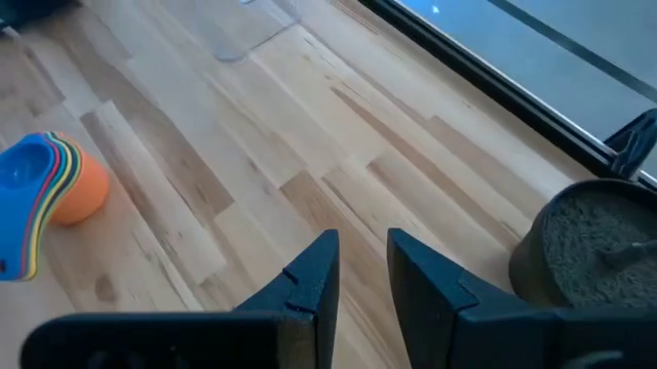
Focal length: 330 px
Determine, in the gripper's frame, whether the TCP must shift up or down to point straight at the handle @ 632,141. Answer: down
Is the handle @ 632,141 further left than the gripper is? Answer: Nope.
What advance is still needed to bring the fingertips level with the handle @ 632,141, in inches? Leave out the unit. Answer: 9.8
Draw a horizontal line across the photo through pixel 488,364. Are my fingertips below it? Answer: Nope.
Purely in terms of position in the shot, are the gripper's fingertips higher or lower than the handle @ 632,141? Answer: Lower.
